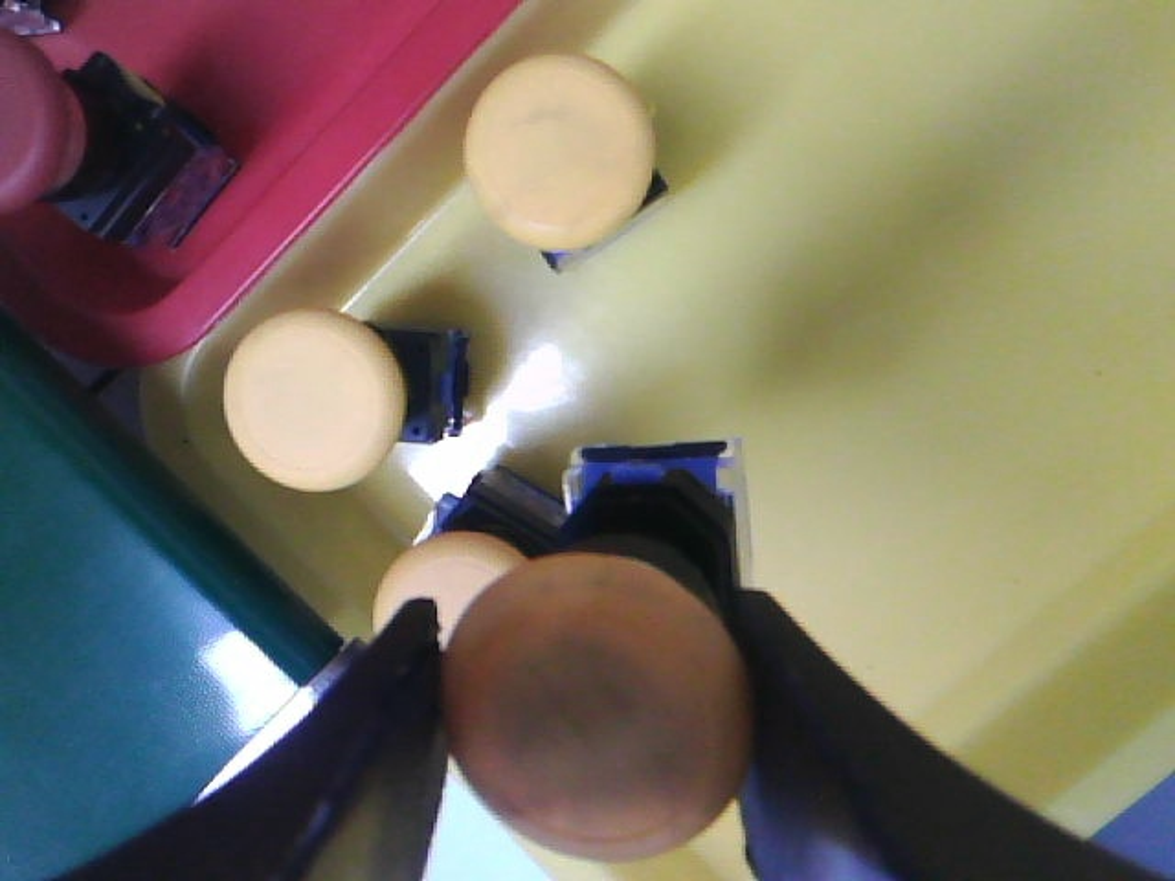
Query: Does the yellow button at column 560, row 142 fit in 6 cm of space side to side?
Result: yes
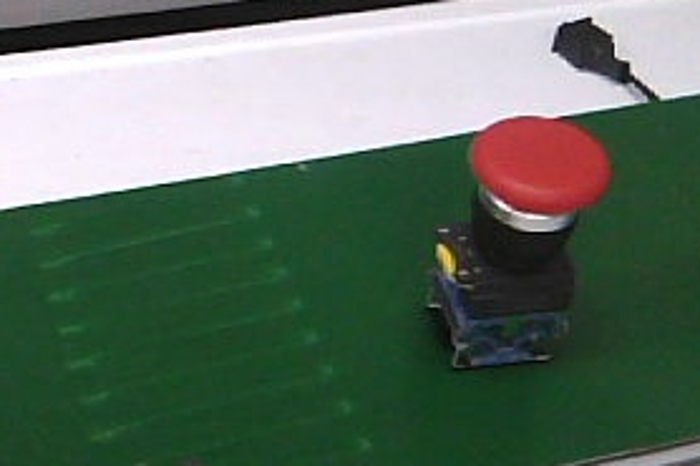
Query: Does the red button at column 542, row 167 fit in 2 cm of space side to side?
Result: no
